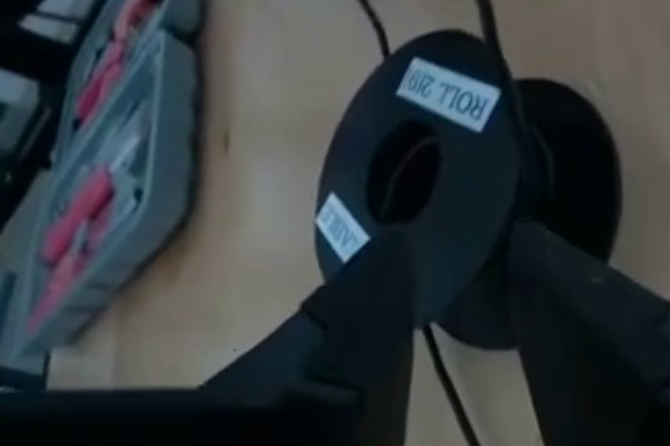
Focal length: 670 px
Is the small black spool at (451, 179) less than 0.5 in from where the fingers end? Answer: no
